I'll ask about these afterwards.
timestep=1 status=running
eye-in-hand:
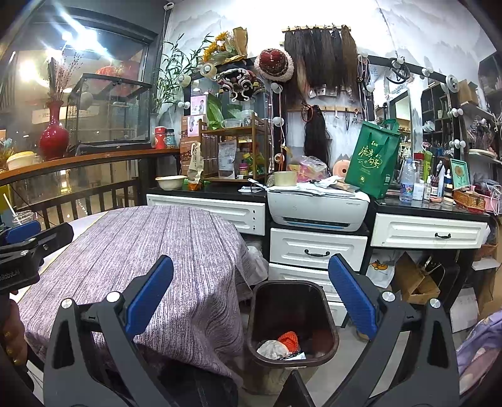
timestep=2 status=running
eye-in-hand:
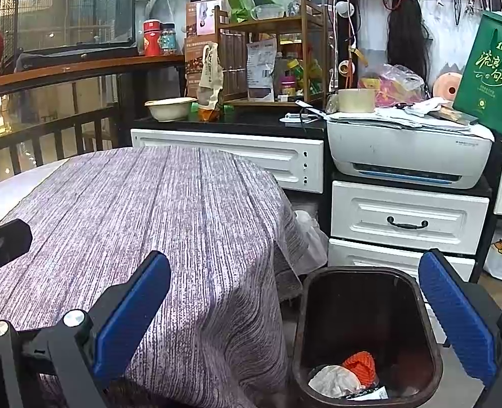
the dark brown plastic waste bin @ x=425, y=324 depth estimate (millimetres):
402
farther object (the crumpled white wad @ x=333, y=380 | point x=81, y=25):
point x=81, y=25
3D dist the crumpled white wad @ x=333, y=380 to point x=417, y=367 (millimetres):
207
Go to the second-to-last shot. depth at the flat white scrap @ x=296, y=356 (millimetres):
444
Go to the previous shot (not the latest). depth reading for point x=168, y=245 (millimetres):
450
